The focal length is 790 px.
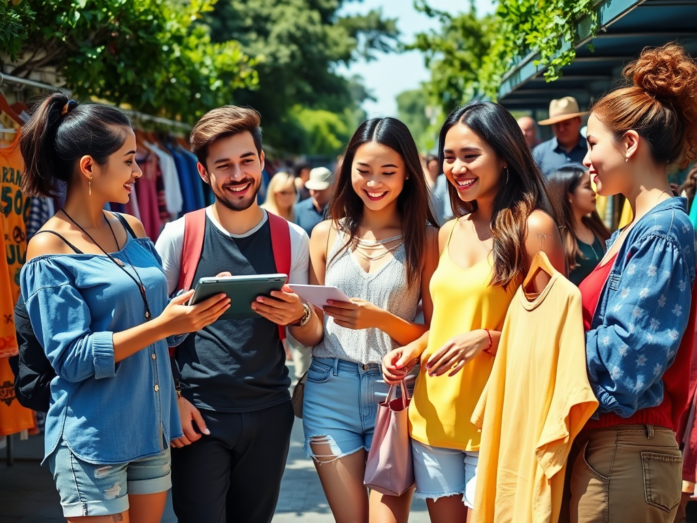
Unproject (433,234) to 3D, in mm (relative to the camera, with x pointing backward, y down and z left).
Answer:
(-3285, -112, -352)

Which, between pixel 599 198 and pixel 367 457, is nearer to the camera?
pixel 367 457

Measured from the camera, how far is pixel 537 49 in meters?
5.32

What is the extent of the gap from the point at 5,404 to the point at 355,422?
2253 millimetres

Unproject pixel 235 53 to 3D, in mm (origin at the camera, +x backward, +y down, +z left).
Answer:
(-9070, -2384, 1292)

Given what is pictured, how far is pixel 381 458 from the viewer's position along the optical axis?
2.94 meters

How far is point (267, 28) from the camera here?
24.0 m

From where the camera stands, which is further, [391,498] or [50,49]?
[50,49]

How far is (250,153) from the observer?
324 cm

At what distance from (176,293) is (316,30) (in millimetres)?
22609

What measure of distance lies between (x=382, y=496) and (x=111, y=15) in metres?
3.93

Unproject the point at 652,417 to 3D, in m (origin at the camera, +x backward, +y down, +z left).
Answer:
(-2.35, 0.46, -0.90)

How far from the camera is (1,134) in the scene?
491 centimetres

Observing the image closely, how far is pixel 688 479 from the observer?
4.10m

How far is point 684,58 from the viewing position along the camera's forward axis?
2.48 metres

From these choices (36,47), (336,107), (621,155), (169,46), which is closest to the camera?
(621,155)

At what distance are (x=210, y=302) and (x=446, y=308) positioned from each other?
2.84 feet

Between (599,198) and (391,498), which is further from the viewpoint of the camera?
(599,198)

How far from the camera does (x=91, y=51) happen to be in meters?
5.56

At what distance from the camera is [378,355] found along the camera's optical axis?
10.4ft

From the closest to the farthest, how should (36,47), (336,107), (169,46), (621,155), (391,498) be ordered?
(621,155), (391,498), (36,47), (169,46), (336,107)

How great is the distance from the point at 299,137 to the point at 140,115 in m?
21.7

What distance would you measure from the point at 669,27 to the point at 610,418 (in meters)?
3.25
